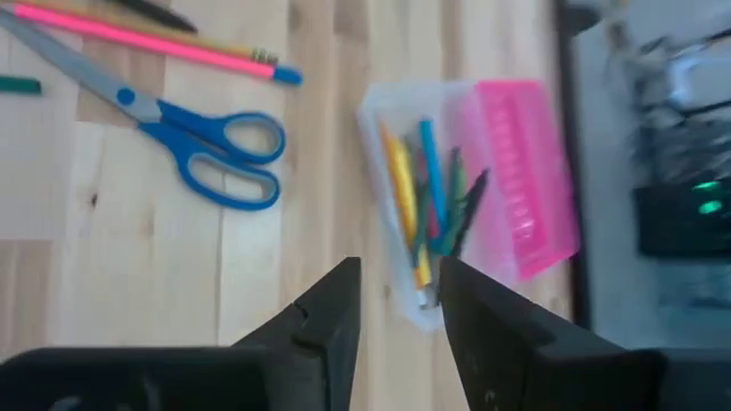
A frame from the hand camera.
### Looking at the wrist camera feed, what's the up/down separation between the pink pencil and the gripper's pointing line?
up by 8.3 centimetres

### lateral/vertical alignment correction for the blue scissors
left by 13.2 centimetres / up by 1.4 centimetres

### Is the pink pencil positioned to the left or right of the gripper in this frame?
left

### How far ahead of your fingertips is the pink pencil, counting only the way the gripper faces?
15.9 centimetres

